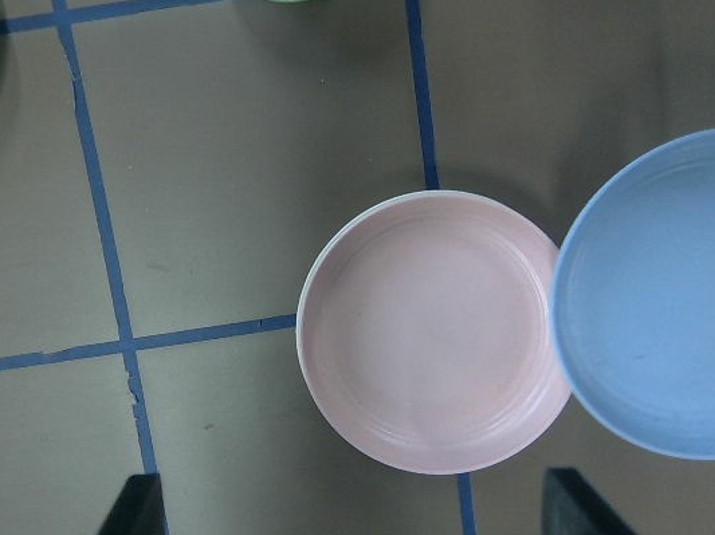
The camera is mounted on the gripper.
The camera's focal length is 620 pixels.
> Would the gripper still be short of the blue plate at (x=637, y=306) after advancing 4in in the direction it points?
Yes.
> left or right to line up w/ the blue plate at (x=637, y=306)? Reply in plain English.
In this image, the blue plate at (x=637, y=306) sits on the gripper's right.
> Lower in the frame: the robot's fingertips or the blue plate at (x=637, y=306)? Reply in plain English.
The robot's fingertips are lower in the frame.
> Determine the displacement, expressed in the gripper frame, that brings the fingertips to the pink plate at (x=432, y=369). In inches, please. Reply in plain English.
In the end effector's own frame, reaching the pink plate at (x=432, y=369) takes a move of 3.5in to the right, 2.3in down and 12.1in forward.
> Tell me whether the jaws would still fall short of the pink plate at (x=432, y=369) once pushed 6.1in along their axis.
Yes.
